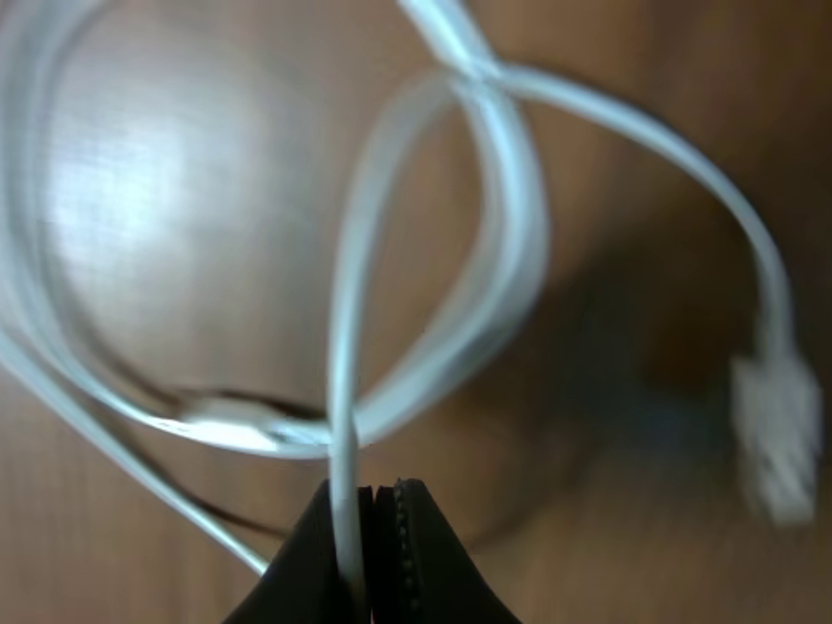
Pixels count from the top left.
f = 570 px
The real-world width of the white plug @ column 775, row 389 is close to 0.019 m.
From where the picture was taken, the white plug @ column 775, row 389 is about 0.122 m away.
